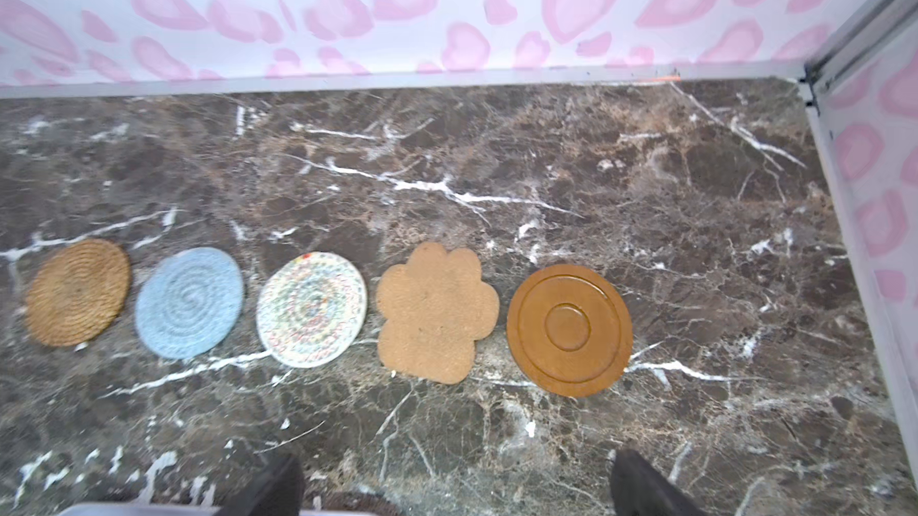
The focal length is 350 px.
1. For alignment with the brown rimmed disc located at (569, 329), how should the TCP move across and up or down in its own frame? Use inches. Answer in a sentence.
To line the gripper up with the brown rimmed disc located at (569, 329) in its own frame, it should move 4.1 inches to the right and 3.7 inches down.
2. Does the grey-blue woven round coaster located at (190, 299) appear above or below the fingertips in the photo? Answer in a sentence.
The grey-blue woven round coaster located at (190, 299) appears above the fingertips in the photo.
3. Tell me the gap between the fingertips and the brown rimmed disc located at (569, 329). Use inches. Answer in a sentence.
From the end effector fingertips to the brown rimmed disc located at (569, 329) it is 9.3 inches.
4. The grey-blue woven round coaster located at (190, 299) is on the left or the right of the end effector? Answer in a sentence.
The grey-blue woven round coaster lies to the gripper's left.
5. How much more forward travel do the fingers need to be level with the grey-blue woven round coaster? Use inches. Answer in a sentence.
The along-axis distance from the fingertips to the grey-blue woven round coaster works out to 9.3 inches.
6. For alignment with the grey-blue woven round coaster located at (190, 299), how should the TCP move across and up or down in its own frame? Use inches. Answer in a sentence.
The in-plane displacement from the gripper axis to the grey-blue woven round coaster located at (190, 299) amounts to 10.2 inches to the left and 3.5 inches down.
